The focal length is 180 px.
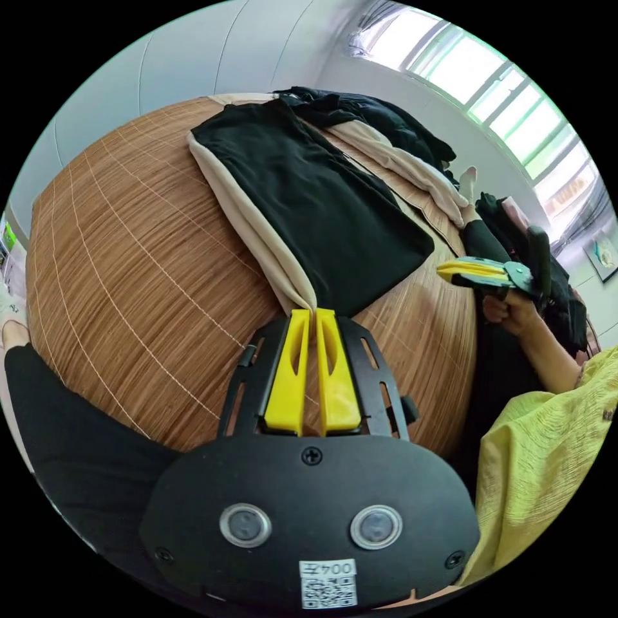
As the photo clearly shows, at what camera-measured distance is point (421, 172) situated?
1.422 ft

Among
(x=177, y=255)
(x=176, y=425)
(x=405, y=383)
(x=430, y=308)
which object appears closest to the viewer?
(x=176, y=425)

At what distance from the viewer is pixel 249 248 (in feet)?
0.67

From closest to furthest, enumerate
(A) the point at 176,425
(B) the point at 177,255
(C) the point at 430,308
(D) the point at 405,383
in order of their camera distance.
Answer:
1. (A) the point at 176,425
2. (B) the point at 177,255
3. (D) the point at 405,383
4. (C) the point at 430,308

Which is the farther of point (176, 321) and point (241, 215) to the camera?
point (241, 215)

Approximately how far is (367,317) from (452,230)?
0.55 metres

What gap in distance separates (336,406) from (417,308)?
10.99 inches

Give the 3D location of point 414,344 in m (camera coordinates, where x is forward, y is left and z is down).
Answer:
(0.257, -0.161, 0.047)

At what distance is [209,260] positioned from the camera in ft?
0.62

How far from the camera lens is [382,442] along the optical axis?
0.158 ft

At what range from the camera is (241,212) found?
204mm

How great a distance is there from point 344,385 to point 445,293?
385 mm

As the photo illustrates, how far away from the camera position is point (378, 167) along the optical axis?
0.44 metres

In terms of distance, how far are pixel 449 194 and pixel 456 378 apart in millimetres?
608

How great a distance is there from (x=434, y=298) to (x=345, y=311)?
21.3 centimetres

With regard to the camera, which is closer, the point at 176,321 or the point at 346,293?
the point at 176,321

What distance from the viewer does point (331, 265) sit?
243 mm

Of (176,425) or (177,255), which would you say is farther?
(177,255)

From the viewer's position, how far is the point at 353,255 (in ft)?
0.82

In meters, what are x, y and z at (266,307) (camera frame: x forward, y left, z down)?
(0.199, 0.050, -0.008)

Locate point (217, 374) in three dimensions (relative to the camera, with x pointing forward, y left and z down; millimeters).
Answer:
(161, 94, 59)

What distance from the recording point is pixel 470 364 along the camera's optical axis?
1.006 feet

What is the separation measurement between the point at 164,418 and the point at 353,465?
19.2cm
